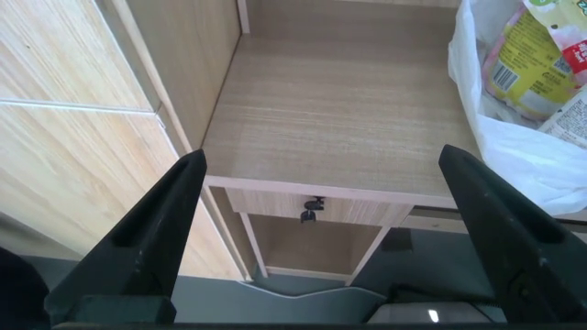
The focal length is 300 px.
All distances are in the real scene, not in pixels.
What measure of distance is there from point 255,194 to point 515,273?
0.399 m

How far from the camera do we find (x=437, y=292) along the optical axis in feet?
3.317

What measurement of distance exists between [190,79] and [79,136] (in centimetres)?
14.9

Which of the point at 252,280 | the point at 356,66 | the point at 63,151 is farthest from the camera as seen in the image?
the point at 252,280

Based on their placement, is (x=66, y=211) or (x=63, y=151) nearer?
(x=63, y=151)

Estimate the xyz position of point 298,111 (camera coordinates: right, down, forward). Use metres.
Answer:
(0.006, -0.093, 0.470)

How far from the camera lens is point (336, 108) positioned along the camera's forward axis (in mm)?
477

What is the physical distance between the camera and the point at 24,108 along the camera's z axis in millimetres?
327

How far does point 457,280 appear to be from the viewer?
1.036 meters

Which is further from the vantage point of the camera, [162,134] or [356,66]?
[356,66]

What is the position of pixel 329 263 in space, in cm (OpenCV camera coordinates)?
(10.9, 28.8, 94.4)

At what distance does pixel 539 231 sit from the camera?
0.286 ft

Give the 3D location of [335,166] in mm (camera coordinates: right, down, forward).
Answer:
(55, -7, 416)

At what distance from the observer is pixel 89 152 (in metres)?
0.390

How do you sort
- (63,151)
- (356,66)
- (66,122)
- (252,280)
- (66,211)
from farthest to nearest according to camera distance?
1. (252,280)
2. (66,211)
3. (356,66)
4. (63,151)
5. (66,122)

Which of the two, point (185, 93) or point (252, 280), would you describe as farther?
point (252, 280)

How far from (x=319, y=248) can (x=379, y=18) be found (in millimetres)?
668

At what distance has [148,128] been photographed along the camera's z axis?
0.334m

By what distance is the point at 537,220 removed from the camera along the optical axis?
89 mm

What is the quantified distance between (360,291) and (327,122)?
0.745 meters

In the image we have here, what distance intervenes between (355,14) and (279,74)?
25.4 cm

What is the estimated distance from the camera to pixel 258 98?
484 millimetres

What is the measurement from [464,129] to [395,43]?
22.7 centimetres
